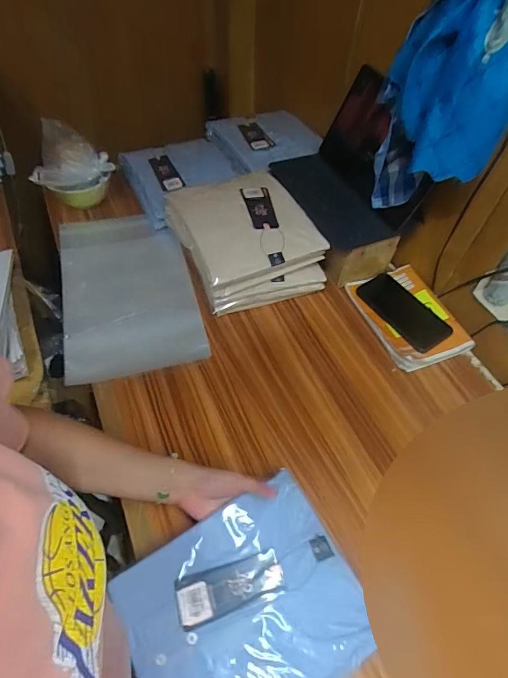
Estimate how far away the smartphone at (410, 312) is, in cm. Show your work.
Edge pixels: (369, 279), (440, 344)
Real span parallel to the image plane ≈ 17.4 cm
Span in pixels = sqrt((440 - 369)^2 + (344 - 279)^2) = 96 px
Focal length ≈ 400 px
Depth = focal length * real span / span in pixels = 400 * 17.4 / 96 = 72.5 cm
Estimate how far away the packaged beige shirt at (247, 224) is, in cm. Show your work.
Edge pixels: (167, 195), (329, 248)
Real span parallel to the image plane ≈ 30.7 cm
Span in pixels = sqrt((329 - 167)^2 + (248 - 195)^2) = 170 px
Depth = focal length * real span / span in pixels = 400 * 30.7 / 170 = 72.2 cm
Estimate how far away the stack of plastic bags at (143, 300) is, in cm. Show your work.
Edge pixels: (133, 216), (133, 375)
Real span parallel to the image plane ≈ 29.6 cm
Span in pixels = 375 - 216 = 159 px
Depth = focal length * real span / span in pixels = 400 * 29.6 / 159 = 74.5 cm
